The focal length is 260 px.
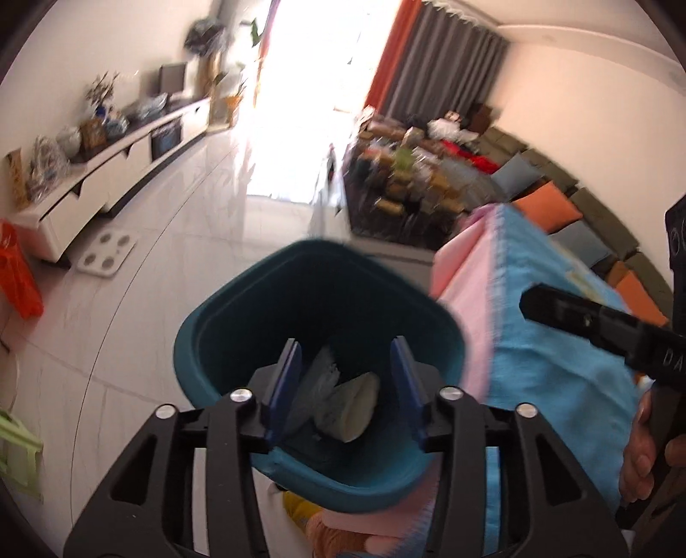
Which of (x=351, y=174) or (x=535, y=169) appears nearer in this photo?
(x=351, y=174)

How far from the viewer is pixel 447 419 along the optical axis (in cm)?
6.4

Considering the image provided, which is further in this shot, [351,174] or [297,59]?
[297,59]

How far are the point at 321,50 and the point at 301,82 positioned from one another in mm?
549

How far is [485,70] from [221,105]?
11.257 feet

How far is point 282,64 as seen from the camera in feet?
8.447

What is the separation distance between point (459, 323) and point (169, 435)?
22.1 cm

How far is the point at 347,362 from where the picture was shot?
0.298m

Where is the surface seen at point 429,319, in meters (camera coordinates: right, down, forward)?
(0.075, 0.039, 0.228)

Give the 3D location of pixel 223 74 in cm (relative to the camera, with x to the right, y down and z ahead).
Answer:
(-129.9, -211.8, 190.6)

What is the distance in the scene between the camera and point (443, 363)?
0.714 feet

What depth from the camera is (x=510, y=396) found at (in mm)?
125

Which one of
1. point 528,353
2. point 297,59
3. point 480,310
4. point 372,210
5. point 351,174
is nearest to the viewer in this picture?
point 528,353

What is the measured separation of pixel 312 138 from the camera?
8.548ft

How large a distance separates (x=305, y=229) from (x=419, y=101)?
2749 mm

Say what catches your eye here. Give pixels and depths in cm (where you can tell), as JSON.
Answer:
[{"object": "sofa", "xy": [553, 206], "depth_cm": 141.2}, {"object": "crushed paper cup", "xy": [354, 406], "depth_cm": 28.1}, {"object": "white foam net", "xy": [317, 378]}, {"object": "blue cloth", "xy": [553, 344], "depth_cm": 15.7}, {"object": "teal bin", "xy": [240, 309], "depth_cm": 19.7}]

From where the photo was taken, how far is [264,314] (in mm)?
231

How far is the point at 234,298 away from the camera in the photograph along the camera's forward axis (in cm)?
18.5
